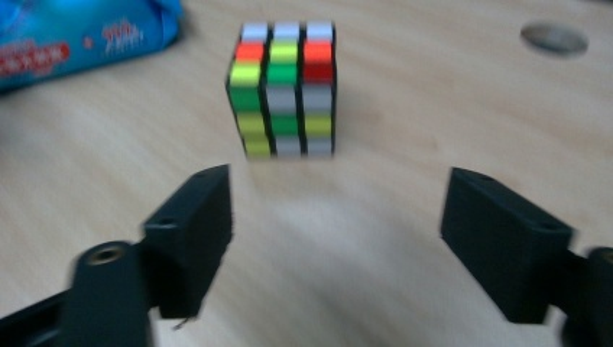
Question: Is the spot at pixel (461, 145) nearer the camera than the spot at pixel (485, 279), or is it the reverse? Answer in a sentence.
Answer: Of the spot at pixel (461, 145) and the spot at pixel (485, 279), the camera is closer to the spot at pixel (485, 279).

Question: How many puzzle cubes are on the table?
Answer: Just one

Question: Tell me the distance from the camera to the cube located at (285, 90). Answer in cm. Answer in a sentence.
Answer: Seen from the camera, the cube located at (285, 90) lies at a depth of 15.3 centimetres.

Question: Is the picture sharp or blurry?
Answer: Somewhat blurry

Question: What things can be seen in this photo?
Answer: A colorful puzzle cube, part of a blue package, a round metallic-looking spot and black gripper fingers can be seen on or over a light wooden surface.

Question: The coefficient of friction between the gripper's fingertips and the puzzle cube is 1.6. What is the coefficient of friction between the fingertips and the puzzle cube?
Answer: The coefficient of friction between them is 1.6.

